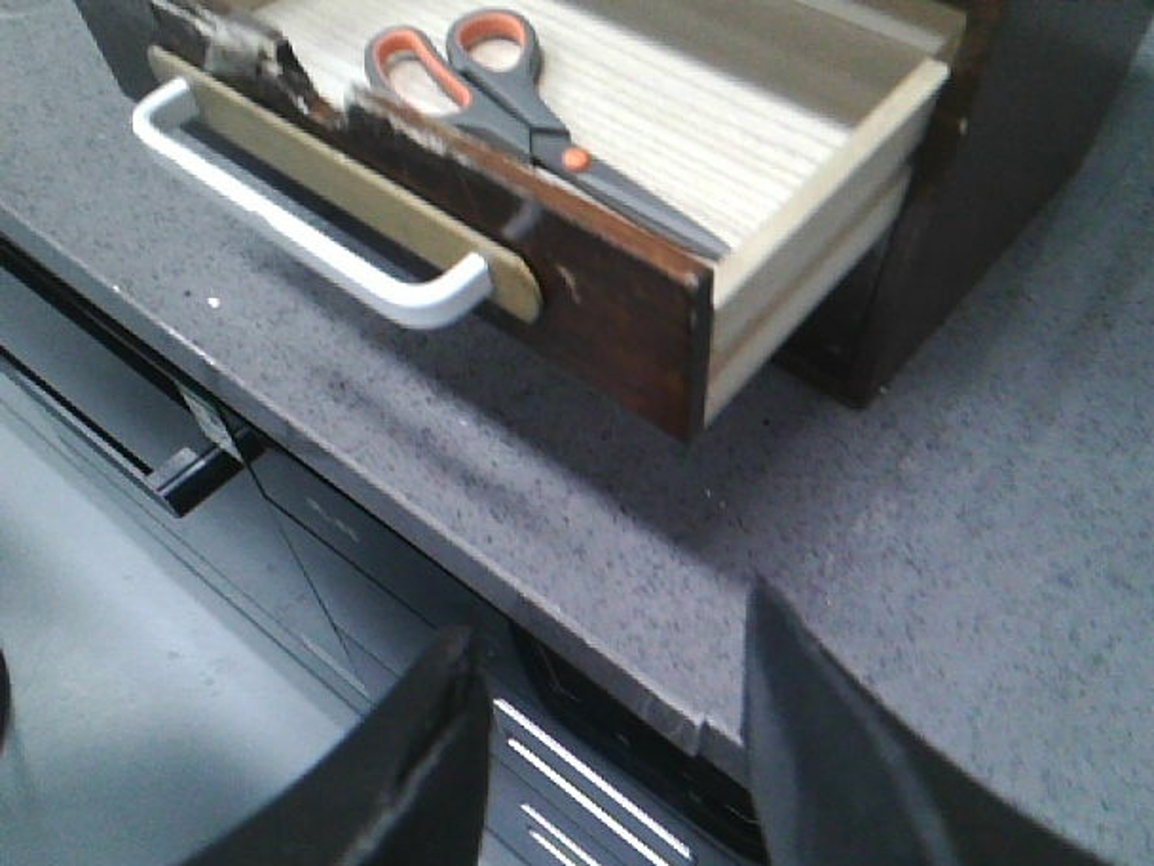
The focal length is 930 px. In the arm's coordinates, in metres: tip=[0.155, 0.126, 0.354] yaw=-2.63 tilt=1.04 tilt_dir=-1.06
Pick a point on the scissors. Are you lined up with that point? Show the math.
Scissors: at (500, 103)
Where the gripper would land if it went straight down: below the picture
Offset right in the picture ≈ -0.047 m
Offset up in the picture ≈ 0.307 m
Picture right, in the arm's axes = (cos(yaw), sin(yaw)) = (cos(-2.63), sin(-2.63)) = (-0.872, -0.490)
Picture up, in the arm's axes = (-sin(yaw), cos(yaw)) = (0.490, -0.872)
Move = offset right × picture right + offset up × picture up = -0.047 × (-0.872, -0.490) + 0.307 × (0.490, -0.872) = (0.191, -0.245) m
New position = tip + move = (0.155, 0.126) + (0.191, -0.245) = (0.346, -0.119) m
Distance to move = √(0.191² + (-0.245)²) = 0.311 m
Lined up (within 0.02 m)? 0.311 ≥ 0.02, so no
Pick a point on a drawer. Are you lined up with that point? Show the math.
Drawer: at (773, 122)
Where the gripper would land if it went straight down: below the picture
Offset right in the picture ≈ 0.067 m
Offset up in the picture ≈ 0.297 m
Picture right, in the arm's axes = (cos(yaw), sin(yaw)) = (cos(-2.63), sin(-2.63)) = (-0.872, -0.490)
Picture up, in the arm's axes = (-sin(yaw), cos(yaw)) = (0.490, -0.872)
Move = offset right × picture right + offset up × picture up = 0.067 × (-0.872, -0.490) + 0.297 × (0.490, -0.872) = (0.087, -0.292) m
New position = tip + move = (0.155, 0.126) + (0.087, -0.292) = (0.242, -0.166) m
Distance to move = √(0.087² + (-0.292)²) = 0.305 m
Lined up (within 0.02 m)? 0.305 ≥ 0.02, so no
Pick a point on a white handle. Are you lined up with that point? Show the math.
White handle: at (420, 304)
Where the gripper would land if it went straight down: below the picture
Offset right in the picture ≈ -0.061 m
Offset up in the picture ≈ 0.166 m
Picture right, in the arm's axes = (cos(yaw), sin(yaw)) = (cos(-2.63), sin(-2.63)) = (-0.872, -0.490)
Picture up, in the arm's axes = (-sin(yaw), cos(yaw)) = (0.490, -0.872)
Move = offset right × picture right + offset up × picture up = -0.061 × (-0.872, -0.490) + 0.166 × (0.490, -0.872) = (0.135, -0.115) m
New position = tip + move = (0.155, 0.126) + (0.135, -0.115) = (0.290, 0.011) m
Distance to move = √(0.135² + (-0.115)²) = 0.177 m
Lined up (within 0.02 m)? 0.177 ≥ 0.02, so no
